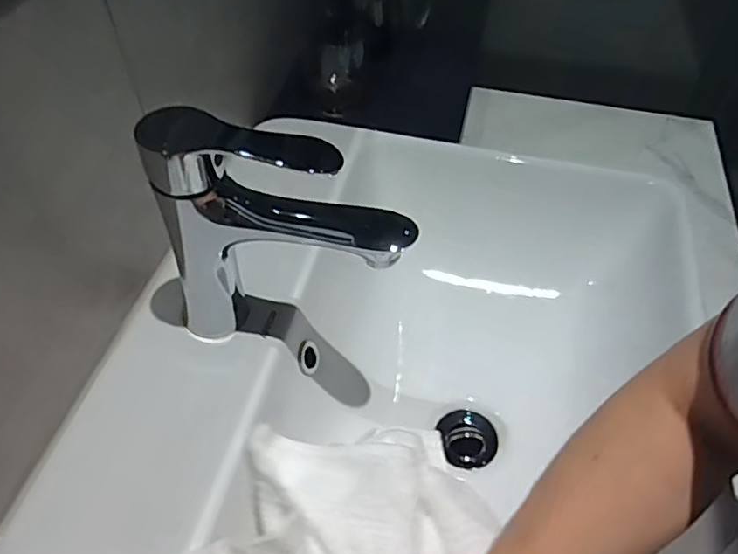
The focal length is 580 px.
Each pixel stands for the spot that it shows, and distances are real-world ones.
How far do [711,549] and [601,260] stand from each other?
0.30 m

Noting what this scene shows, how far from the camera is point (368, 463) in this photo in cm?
36.7

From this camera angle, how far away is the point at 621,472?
0.29 meters

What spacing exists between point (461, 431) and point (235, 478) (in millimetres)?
233

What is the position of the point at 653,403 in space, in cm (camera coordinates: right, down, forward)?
(15.1, 6.7, 30.2)

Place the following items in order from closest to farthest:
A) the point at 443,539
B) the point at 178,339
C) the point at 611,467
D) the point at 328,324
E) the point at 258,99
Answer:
the point at 611,467 < the point at 443,539 < the point at 178,339 < the point at 328,324 < the point at 258,99

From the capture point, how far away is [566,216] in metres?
0.59

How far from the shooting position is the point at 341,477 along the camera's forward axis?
0.38 meters

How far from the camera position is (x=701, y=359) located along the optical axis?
29.0cm

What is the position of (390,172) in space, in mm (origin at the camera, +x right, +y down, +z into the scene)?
(23, -108, 609)

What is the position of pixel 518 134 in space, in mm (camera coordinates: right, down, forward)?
(199, -189, 775)

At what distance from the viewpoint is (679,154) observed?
0.74m

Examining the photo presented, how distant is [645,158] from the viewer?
29.14 inches

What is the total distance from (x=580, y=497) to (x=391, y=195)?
38.3 cm

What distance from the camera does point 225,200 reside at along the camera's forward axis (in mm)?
370

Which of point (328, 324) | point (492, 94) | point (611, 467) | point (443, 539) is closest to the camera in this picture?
point (611, 467)

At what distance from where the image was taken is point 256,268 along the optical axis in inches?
20.23

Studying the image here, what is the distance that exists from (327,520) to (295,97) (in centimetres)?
50.5

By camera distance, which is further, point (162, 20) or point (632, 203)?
point (162, 20)

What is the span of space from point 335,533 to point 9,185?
0.908 feet

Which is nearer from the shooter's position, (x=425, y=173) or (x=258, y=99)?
(x=425, y=173)

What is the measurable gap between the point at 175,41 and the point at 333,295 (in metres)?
0.45

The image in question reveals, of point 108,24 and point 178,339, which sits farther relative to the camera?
point 178,339
